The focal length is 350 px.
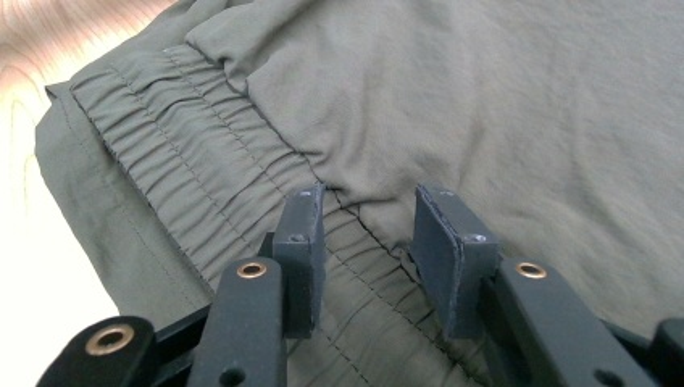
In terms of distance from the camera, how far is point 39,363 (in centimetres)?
13.2

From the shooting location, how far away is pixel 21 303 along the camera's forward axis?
14.4 centimetres

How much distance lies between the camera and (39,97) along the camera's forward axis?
0.208 m

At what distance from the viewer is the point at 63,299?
5.67 inches

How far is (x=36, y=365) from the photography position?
132 mm

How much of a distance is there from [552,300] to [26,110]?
0.271m

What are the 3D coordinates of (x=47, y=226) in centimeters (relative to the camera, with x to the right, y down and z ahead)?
(-13.7, 1.6, 16.2)

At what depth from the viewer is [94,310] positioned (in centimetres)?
13.1

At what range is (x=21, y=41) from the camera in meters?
0.238

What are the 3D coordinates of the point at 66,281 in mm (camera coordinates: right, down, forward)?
(-115, 37, 145)

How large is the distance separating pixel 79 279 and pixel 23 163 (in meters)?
0.090

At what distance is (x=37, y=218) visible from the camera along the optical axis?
0.540 feet

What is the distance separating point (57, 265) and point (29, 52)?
0.171 metres

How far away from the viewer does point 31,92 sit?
8.30 inches

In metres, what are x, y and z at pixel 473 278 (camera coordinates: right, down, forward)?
(0.027, 0.018, 0.073)

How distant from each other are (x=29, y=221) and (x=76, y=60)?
11.7cm
